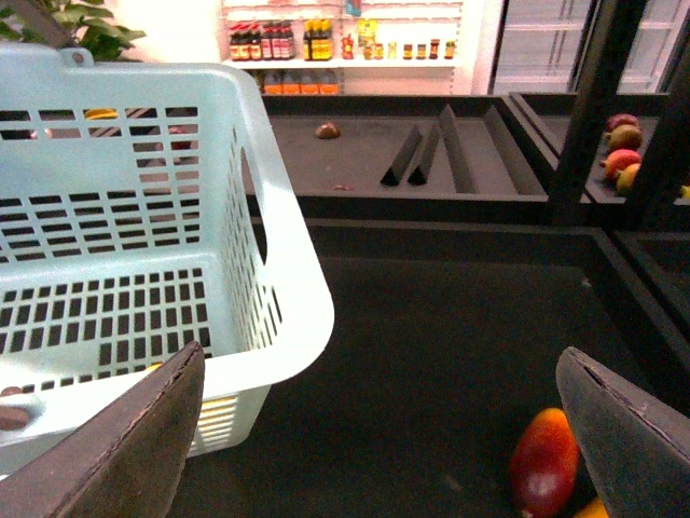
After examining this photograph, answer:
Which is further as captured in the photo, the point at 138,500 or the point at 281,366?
the point at 281,366

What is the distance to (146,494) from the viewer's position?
0.251 ft

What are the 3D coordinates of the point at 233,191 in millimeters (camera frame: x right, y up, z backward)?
(-94, 61, -361)

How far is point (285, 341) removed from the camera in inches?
7.02

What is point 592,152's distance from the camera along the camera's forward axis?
0.71 metres

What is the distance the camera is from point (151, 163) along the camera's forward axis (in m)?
0.40

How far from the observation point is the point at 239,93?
1.065ft

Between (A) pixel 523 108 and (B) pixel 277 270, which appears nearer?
(B) pixel 277 270

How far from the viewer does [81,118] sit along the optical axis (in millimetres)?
331

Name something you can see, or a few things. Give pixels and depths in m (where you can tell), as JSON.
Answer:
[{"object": "upright post", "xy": [588, 108], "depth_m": 0.661}, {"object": "mango", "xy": [544, 463]}]

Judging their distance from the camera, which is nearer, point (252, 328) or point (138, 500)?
point (138, 500)

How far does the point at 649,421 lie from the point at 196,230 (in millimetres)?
428

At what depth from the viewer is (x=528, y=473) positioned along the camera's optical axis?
0.41 m

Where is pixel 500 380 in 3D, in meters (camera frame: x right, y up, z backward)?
(0.205, -0.153, -0.564)

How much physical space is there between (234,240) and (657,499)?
33.6cm

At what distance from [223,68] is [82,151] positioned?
13.4 cm

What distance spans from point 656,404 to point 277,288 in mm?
155

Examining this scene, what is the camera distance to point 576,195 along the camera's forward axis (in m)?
0.76
